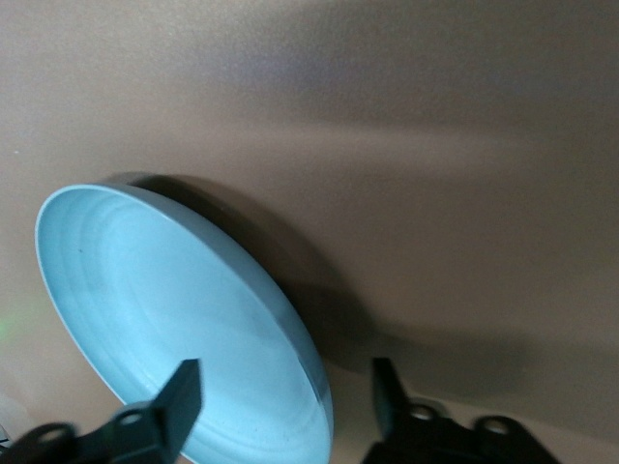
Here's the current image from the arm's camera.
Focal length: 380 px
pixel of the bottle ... can't see any bottle
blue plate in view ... yes
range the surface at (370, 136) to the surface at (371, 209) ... 2.6cm
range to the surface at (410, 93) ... 10.9cm
